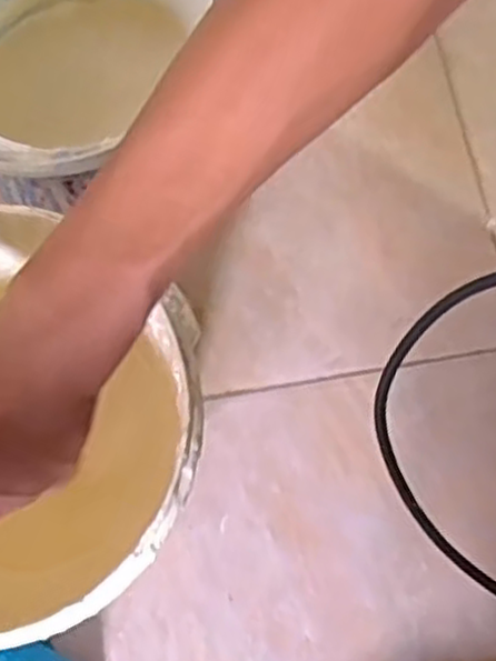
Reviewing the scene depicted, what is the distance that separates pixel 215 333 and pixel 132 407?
3.84 inches

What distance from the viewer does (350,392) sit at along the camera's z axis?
23.09 inches

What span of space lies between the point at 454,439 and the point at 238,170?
34.7cm

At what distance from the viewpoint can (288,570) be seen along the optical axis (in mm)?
562

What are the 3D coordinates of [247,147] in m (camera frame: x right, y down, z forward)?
(0.000, -0.066, 0.288)

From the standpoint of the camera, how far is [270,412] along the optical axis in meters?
0.58

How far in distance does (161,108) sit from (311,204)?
1.059 feet

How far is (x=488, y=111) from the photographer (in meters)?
0.64

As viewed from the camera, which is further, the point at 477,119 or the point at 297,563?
the point at 477,119

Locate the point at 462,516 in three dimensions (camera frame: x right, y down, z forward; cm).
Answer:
(14.4, 12.5, 57.8)

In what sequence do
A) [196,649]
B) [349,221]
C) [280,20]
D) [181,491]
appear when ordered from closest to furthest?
[280,20] < [181,491] < [196,649] < [349,221]

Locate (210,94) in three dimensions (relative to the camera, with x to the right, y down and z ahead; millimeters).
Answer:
(-13, -83, 282)

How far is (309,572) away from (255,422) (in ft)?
0.34

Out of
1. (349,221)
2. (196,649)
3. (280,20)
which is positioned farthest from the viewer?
(349,221)

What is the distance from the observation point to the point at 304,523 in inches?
22.38

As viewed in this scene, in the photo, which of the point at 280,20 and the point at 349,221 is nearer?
the point at 280,20

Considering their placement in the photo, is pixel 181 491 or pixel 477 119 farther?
pixel 477 119

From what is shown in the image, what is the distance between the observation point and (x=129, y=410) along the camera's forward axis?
0.52 m

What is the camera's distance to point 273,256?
59.7cm

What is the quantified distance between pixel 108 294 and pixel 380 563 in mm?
341

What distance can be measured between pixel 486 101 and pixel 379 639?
0.40 metres

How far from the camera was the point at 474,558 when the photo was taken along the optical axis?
0.58 m

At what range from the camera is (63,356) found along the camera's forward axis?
30.8cm
